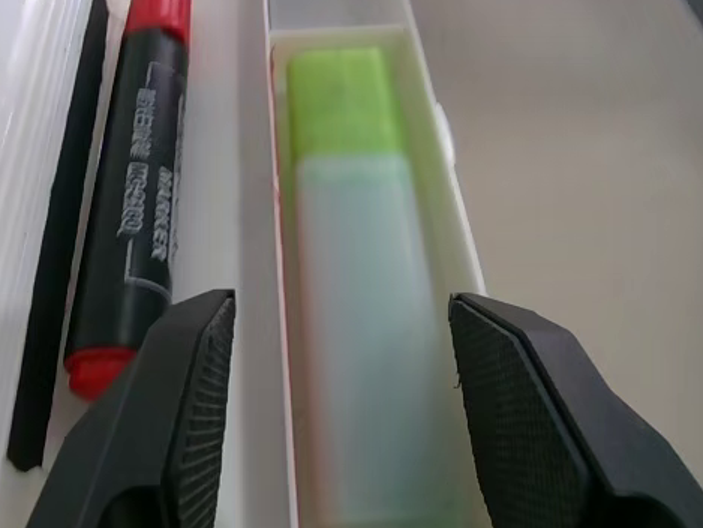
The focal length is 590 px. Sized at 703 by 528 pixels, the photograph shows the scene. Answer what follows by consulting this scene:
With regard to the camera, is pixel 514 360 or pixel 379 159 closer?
pixel 514 360

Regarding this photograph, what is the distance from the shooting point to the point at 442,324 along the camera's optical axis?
0.376 ft

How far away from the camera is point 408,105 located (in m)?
0.156

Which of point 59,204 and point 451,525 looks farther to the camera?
point 59,204

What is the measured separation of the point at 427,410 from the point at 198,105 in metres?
0.103

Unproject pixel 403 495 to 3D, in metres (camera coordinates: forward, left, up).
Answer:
(0.094, -0.008, -0.037)

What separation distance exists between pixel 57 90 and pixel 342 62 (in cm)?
6.8

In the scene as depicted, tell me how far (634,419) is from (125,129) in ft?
0.362

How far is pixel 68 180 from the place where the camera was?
12.9cm

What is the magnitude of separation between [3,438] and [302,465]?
5.1cm

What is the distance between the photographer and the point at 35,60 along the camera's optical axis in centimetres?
13.2

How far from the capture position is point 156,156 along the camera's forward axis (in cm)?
12.5

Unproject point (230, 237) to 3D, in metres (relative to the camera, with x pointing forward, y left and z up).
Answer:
(0.138, 0.029, 0.006)

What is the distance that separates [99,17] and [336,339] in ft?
0.367

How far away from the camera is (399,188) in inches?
5.11

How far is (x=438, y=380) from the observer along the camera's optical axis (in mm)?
105

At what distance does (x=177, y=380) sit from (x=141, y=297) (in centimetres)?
4.4

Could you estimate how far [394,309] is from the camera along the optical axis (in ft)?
0.372

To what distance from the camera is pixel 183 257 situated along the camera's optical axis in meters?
0.135

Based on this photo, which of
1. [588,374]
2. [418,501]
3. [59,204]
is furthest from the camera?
[59,204]

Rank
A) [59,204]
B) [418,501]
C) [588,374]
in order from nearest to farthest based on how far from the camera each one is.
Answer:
[588,374] → [418,501] → [59,204]

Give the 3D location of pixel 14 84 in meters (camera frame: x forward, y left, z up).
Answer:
(0.125, 0.074, 0.040)
